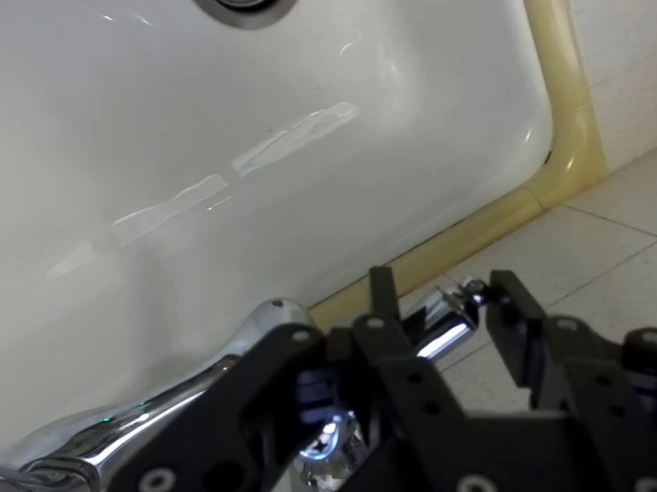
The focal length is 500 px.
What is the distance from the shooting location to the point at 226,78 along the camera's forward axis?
1.533 ft

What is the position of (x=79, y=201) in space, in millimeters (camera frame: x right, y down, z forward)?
(-226, -41, 465)

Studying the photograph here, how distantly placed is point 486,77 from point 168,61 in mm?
276

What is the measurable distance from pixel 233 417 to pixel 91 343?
39.2cm

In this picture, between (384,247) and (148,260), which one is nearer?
(384,247)

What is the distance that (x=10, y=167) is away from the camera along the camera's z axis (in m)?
0.445

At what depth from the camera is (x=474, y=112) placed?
1.419 ft

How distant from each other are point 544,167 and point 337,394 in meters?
0.341

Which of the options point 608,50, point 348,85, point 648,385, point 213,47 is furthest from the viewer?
point 348,85

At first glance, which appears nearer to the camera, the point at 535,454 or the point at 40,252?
the point at 535,454

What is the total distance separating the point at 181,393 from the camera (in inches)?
8.31

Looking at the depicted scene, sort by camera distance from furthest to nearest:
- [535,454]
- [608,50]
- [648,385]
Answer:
[608,50], [648,385], [535,454]

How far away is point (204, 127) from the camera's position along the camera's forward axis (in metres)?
0.474

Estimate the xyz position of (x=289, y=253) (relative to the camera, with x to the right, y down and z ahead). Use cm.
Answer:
(-3.2, 0.6, 42.4)

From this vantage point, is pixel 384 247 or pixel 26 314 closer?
pixel 384 247

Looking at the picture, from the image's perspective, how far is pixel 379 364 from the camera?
0.102 meters

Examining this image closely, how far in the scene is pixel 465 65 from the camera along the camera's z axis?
42.7cm

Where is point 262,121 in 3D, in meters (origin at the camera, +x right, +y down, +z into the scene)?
(-0.063, -0.119, 0.484)

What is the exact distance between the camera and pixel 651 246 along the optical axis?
11.92 inches

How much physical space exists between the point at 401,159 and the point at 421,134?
0.111 ft

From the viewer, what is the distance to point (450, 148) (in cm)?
44.5

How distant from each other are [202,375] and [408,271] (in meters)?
0.206

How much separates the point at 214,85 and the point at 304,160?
10.8 cm
